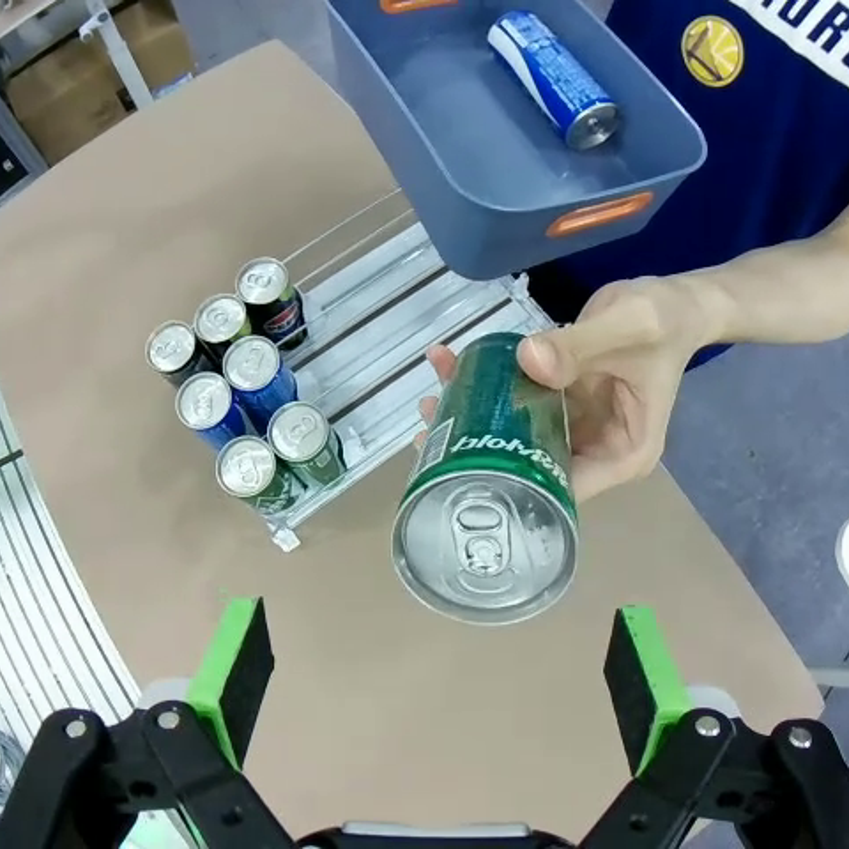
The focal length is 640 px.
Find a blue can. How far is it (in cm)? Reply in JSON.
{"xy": [262, 381], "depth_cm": 53.7}
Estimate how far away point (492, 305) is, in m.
0.703
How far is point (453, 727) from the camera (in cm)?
58.8
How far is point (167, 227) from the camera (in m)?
0.747
